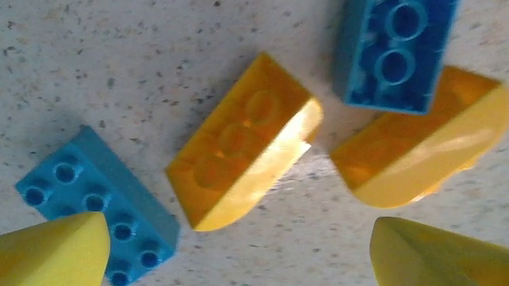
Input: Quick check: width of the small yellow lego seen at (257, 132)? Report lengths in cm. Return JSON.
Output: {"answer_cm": 3.6}
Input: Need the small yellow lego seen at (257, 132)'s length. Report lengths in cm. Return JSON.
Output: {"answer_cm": 6.3}
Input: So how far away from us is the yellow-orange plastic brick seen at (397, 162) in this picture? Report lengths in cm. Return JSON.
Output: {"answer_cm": 12.6}
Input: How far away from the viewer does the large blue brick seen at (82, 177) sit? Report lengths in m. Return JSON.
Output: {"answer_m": 0.138}
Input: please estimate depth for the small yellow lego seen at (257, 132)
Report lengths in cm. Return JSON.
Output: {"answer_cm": 12.6}
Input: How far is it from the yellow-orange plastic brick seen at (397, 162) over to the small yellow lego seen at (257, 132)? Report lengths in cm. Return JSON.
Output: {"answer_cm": 5.0}
